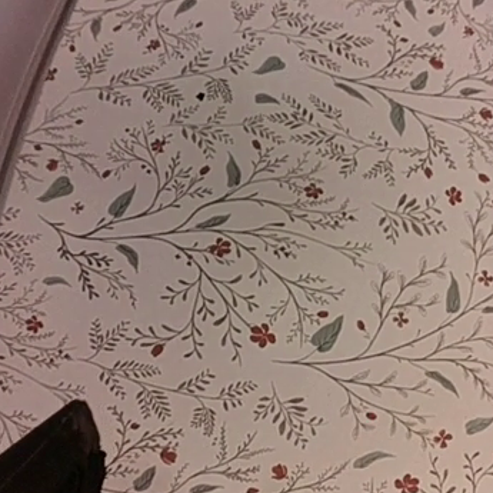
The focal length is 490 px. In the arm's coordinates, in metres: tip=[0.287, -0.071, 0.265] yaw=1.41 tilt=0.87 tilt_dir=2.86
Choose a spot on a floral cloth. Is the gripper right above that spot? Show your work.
Floral cloth: at (319, 226)
Going straight down, the gripper lands at: (254, 407)
Offset right in the image ≈ 0.049 m
Offset up in the image ≈ 0.145 m
Image right, in the arm's axes = (cos(yaw), sin(yaw)) = (cos(1.41), sin(1.41)) = (0.160, 0.987)
Image up, in the arm's axes = (-sin(yaw), cos(yaw)) = (-0.987, 0.160)
Move = offset right * image right + offset up * image up = 0.049 * (0.160, 0.987) + 0.145 * (-0.987, 0.160) = (-0.135, 0.072) m
New position = tip + move = (0.287, -0.071) + (-0.135, 0.072) = (0.152, 0.001) m
Distance to move = sqrt((-0.135)^2 + 0.072^2) = 0.153 m
Lined up (within 0.02 m)? 0.153 >= 0.02, so no
